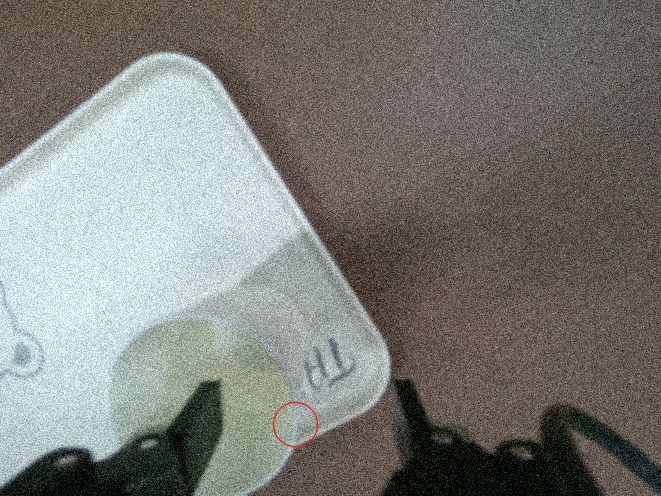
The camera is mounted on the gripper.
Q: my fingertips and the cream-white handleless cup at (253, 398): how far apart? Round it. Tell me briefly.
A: Around 6 centimetres to the cream-white handleless cup at (253, 398).
